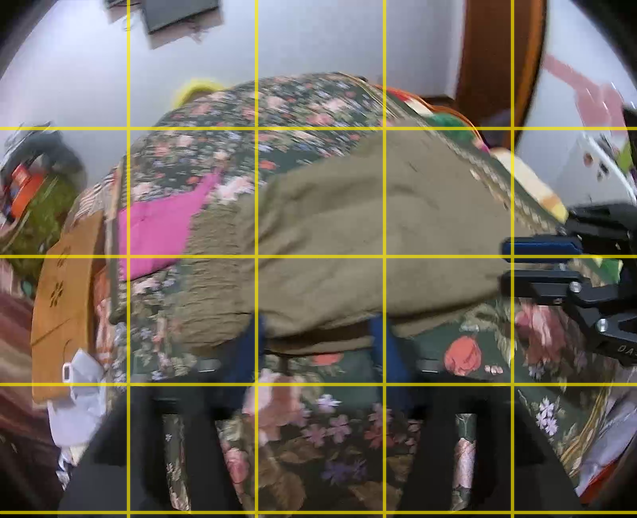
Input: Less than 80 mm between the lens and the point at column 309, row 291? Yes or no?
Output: no
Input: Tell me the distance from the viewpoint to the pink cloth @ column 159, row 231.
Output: roughly 371 mm
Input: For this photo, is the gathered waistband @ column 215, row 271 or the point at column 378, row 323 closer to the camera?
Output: the point at column 378, row 323
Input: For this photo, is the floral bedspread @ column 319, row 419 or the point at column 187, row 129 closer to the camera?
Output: the floral bedspread @ column 319, row 419
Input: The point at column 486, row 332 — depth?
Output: roughly 132 mm
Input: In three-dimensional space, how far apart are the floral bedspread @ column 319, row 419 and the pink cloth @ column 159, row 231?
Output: roughly 405 mm
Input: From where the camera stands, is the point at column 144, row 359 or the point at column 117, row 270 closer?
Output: the point at column 144, row 359
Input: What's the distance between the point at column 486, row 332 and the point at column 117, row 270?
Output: roughly 512 mm
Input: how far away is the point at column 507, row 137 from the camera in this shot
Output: roughly 955 mm
